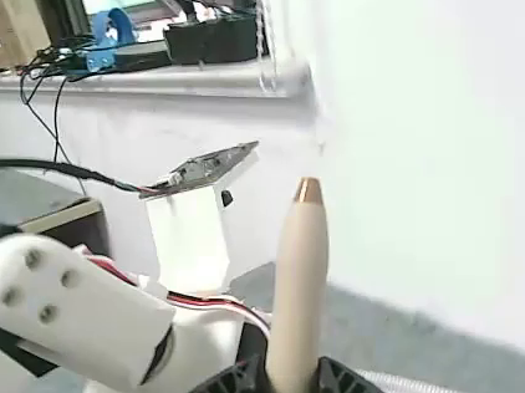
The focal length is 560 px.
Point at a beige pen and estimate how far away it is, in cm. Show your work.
Pixel: (300, 274)
Endpoints: (267, 364), (315, 369)
Apparent size = √((315 − 267)² + (369 − 364)²) = 48 px
Real size ≈ 1.1 cm
Depth = focal length × real size ÷ apparent size = 560 × 1.1 ÷ 48 = 12.8 cm
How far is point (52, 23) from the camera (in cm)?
120.5
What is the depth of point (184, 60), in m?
0.728
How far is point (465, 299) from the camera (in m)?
0.563
